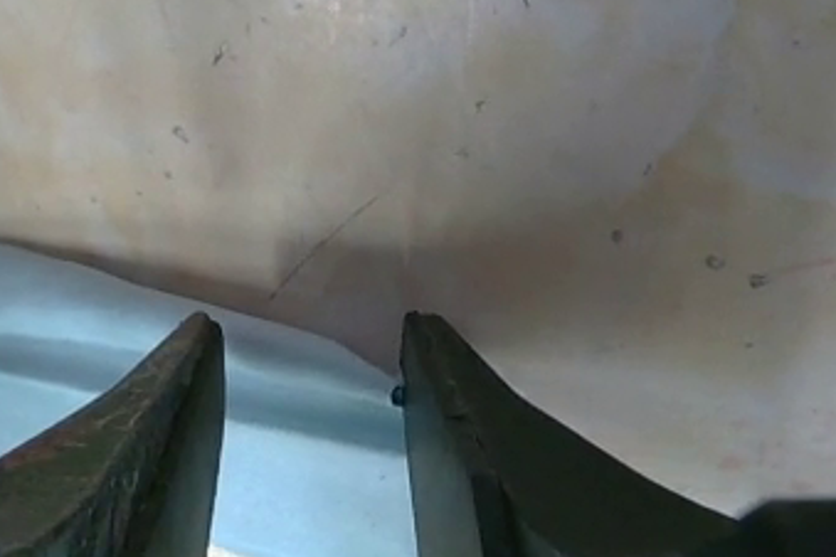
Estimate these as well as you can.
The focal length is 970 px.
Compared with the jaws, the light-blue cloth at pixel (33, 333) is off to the left.
